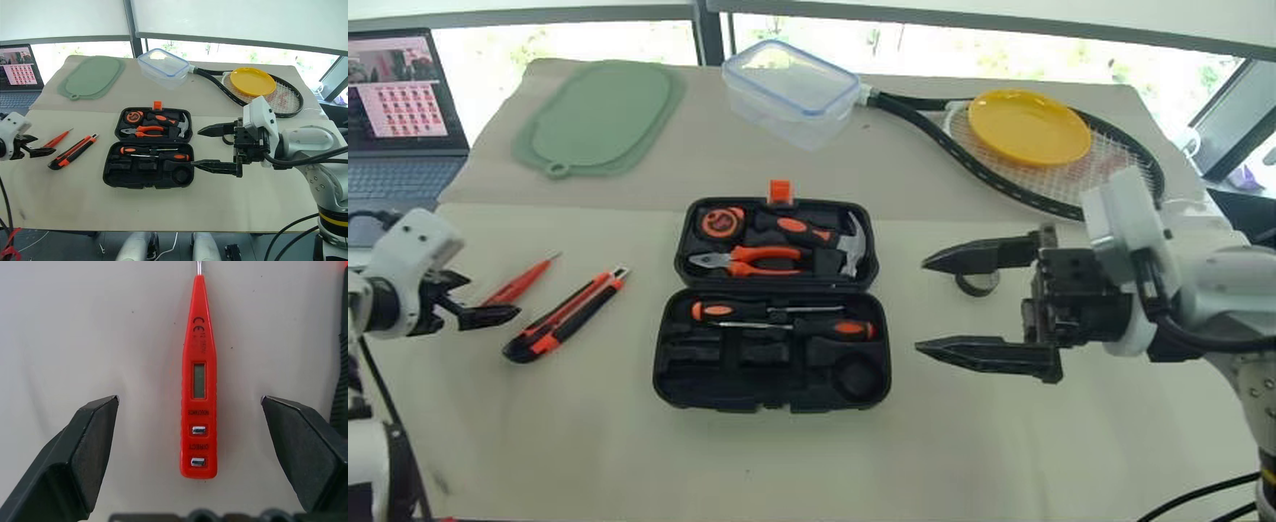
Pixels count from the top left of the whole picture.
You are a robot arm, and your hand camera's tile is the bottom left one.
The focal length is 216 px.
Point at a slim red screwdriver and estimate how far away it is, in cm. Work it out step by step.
Pixel: (199, 381)
Edges: (183, 370), (216, 370)
Apparent size = 216 - 183 = 33 px
Physical size ≈ 1.6 cm
Depth = focal length * physical size / apparent size = 216 * 1.6 / 33 = 10.5 cm
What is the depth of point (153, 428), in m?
0.112
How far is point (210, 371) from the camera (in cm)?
10.0
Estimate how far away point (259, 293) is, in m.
0.111
